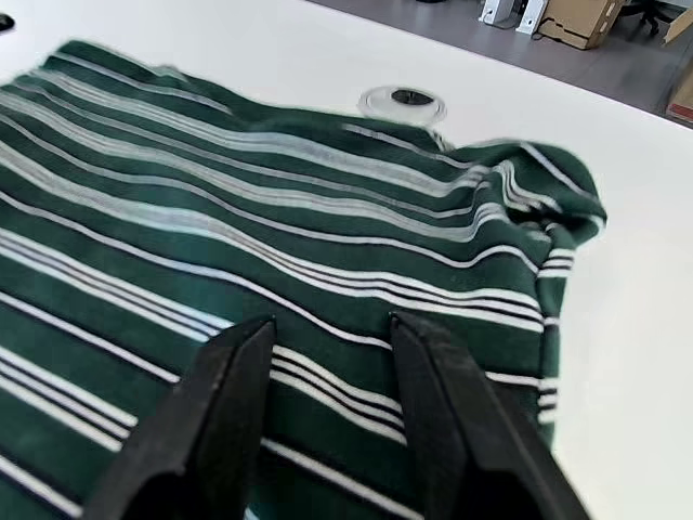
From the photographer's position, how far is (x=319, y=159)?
16.9 centimetres

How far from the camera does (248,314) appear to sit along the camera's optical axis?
0.109 meters

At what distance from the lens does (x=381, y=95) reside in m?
0.240

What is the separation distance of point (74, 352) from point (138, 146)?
4.61 inches

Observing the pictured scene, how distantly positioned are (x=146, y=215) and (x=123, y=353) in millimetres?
61

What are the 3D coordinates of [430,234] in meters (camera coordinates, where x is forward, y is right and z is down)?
(0.136, 0.036, -0.020)

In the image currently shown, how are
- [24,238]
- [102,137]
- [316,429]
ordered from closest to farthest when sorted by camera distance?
1. [316,429]
2. [24,238]
3. [102,137]

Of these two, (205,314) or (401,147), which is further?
(401,147)

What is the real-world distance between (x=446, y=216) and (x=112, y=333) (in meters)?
0.134

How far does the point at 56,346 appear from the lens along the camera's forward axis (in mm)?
102

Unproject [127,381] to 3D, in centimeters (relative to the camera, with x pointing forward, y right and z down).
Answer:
(9.7, -6.4, 2.9)

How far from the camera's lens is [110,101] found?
0.656 feet

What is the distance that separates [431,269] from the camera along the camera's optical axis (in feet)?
0.401

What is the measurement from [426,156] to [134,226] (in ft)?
0.460

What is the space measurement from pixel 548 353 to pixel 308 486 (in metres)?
0.077

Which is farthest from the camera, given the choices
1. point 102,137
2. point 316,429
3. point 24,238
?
point 102,137

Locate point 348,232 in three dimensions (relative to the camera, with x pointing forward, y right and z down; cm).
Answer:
(13.4, 0.2, -2.1)

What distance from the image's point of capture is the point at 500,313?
0.105 m

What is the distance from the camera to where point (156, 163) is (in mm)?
160

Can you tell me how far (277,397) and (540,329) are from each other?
0.267 ft

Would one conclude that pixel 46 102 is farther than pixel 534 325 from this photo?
Yes

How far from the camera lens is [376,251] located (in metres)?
0.127
